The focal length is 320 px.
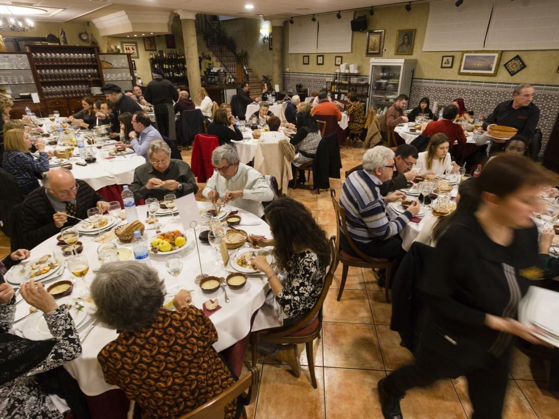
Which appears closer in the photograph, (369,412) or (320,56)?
(369,412)

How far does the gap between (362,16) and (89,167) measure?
885cm

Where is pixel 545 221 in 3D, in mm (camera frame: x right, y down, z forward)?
(1983, 92, 2431)

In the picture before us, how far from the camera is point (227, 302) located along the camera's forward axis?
1655 mm

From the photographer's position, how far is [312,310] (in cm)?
184

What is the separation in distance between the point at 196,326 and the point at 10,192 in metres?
3.17

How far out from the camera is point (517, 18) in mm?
6647

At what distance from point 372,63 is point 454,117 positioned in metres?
5.22

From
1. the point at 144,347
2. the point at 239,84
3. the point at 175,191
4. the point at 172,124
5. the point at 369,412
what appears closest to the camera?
the point at 144,347

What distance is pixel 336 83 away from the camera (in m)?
10.3

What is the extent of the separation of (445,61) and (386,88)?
1.51 m

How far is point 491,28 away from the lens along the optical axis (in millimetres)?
7052

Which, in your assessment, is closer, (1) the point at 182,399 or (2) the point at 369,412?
(1) the point at 182,399

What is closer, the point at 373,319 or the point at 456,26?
the point at 373,319

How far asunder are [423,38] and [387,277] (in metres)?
7.87

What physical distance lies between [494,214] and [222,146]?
2164 millimetres

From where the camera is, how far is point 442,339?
1.51 metres

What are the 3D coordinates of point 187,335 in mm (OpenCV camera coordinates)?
(-371, 507, 1256)

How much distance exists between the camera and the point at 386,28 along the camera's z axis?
8.95 m

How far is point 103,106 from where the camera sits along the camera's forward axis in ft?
19.1

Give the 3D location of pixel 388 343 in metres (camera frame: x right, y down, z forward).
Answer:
(0.87, 1.08, 2.57)

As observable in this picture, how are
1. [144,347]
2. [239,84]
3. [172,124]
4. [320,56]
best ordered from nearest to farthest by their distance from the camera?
[144,347], [172,124], [320,56], [239,84]

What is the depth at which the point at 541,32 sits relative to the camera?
640 centimetres
